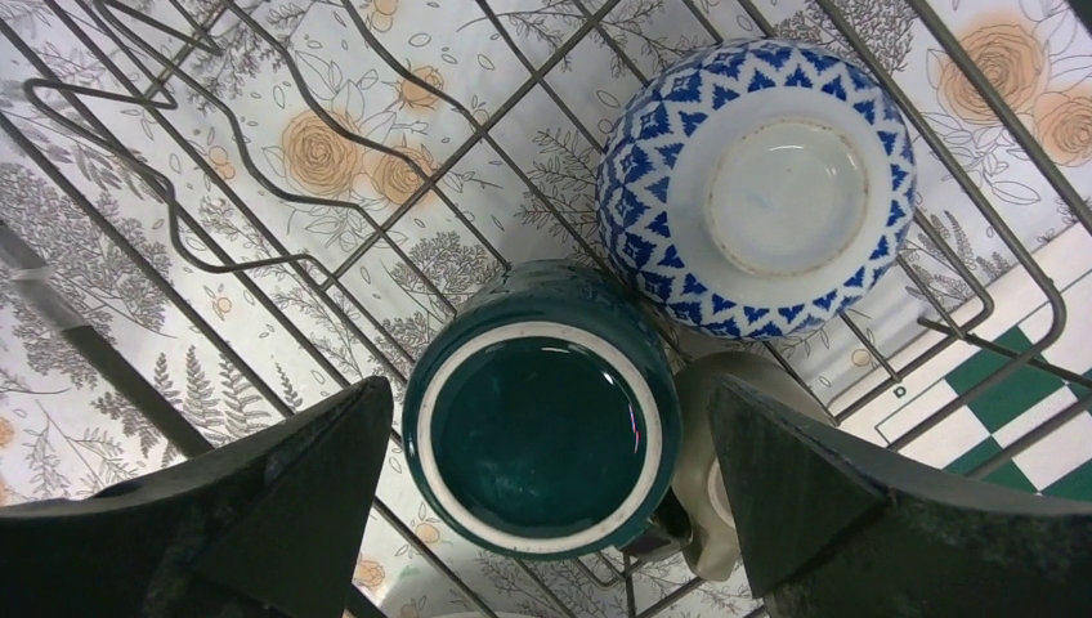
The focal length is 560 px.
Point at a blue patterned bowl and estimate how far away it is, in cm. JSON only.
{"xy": [756, 186], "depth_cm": 16.5}
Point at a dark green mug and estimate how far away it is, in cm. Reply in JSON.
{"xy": [540, 411], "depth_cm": 15.9}
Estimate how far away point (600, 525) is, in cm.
16.1
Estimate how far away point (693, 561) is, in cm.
21.1
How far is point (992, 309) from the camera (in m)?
0.244
